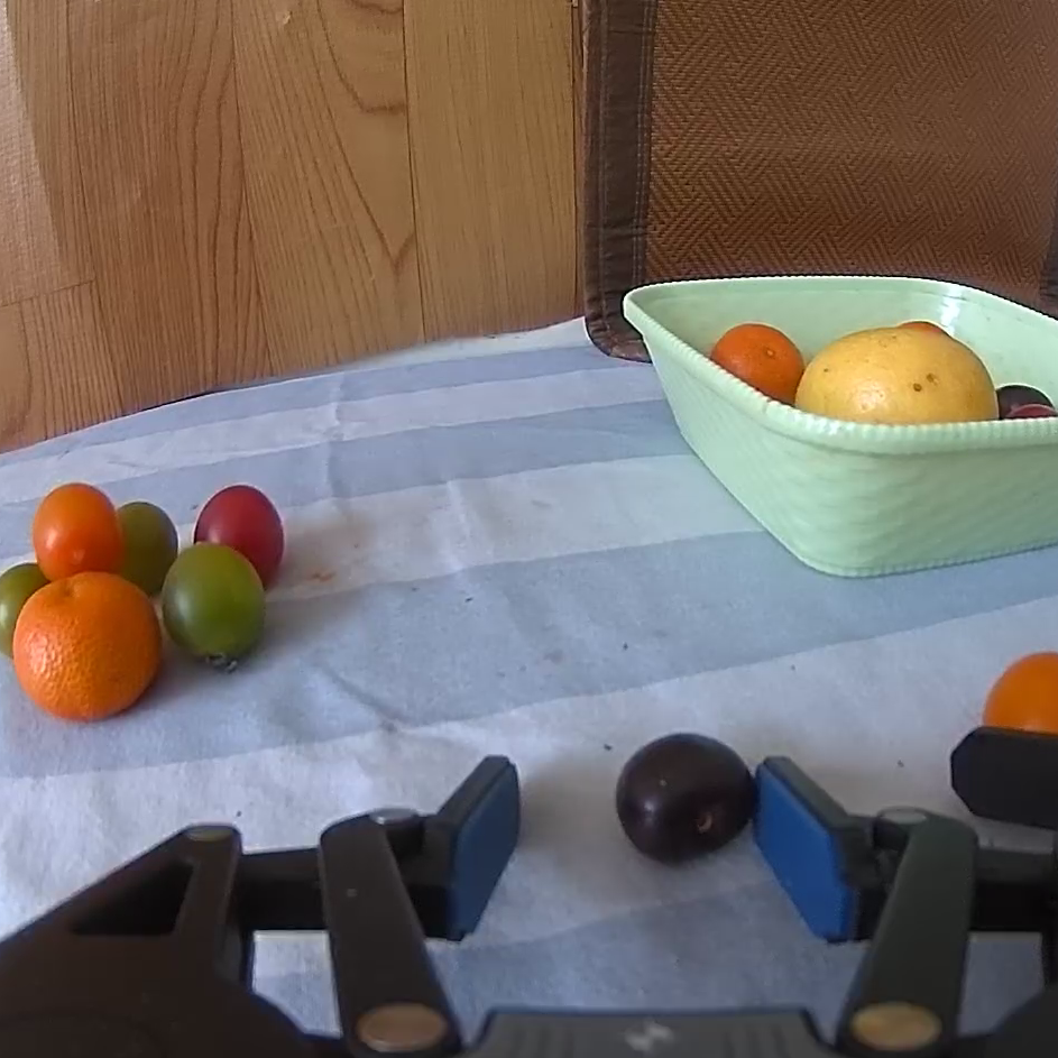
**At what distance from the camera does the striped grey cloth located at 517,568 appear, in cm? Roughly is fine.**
Its depth is about 24 cm.

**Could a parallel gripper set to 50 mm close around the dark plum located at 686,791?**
yes

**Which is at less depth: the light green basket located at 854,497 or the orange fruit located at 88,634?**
Should be the orange fruit.

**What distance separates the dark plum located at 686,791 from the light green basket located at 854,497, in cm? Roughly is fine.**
Looks like 10 cm.

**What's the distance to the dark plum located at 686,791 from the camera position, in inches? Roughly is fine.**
Estimated at 6 in.

